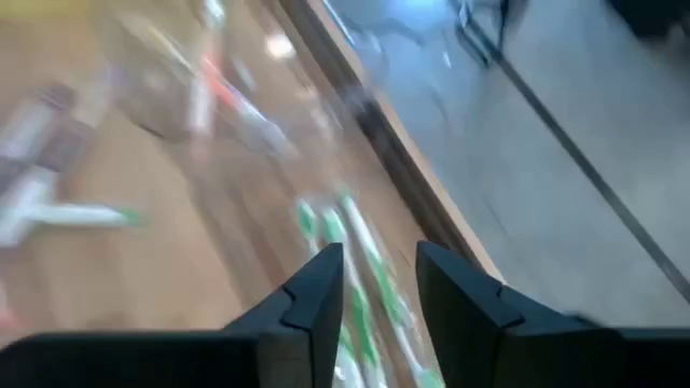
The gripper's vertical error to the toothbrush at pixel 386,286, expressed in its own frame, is 11 centimeters down.
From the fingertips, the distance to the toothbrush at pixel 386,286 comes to 17 centimeters.
